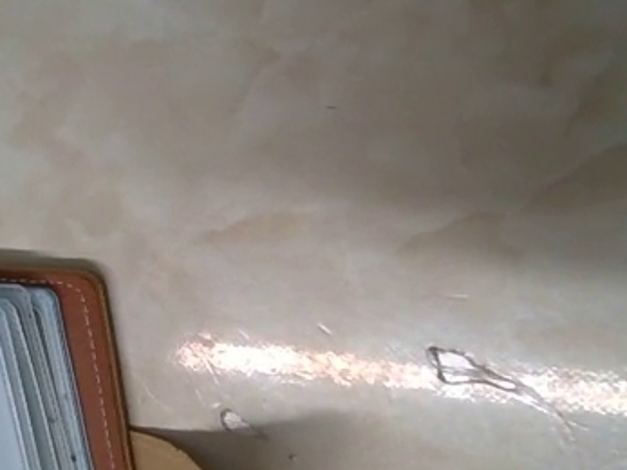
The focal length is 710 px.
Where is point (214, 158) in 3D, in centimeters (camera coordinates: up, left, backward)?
(1.5, 2.0, -14.1)

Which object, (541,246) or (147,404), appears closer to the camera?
(541,246)

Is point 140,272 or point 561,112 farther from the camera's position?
point 140,272

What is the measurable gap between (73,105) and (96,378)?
62mm

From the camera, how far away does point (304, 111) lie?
0.132 m

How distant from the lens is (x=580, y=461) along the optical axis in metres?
0.135

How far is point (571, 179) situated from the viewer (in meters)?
0.122

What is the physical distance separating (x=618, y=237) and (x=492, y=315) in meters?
0.025

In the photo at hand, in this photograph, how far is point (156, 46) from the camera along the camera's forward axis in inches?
5.41

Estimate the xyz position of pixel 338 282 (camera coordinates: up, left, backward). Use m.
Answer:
(-0.010, -0.005, -0.140)

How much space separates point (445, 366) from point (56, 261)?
9.0 centimetres

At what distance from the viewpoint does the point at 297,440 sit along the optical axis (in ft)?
0.507

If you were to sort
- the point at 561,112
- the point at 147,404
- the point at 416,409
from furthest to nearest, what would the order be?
the point at 147,404 > the point at 416,409 > the point at 561,112

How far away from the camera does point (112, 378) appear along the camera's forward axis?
0.160 metres

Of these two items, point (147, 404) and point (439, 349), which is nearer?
point (439, 349)

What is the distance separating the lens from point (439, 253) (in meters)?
0.132

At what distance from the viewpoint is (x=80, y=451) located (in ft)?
0.548

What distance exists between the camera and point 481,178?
0.126 m

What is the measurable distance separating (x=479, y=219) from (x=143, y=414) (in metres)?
0.092

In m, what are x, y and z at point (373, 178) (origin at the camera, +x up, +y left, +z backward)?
(0.010, -0.011, -0.132)

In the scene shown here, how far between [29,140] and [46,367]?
52mm

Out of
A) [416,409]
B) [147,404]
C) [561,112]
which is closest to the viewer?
[561,112]

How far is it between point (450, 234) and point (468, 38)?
3.3 centimetres
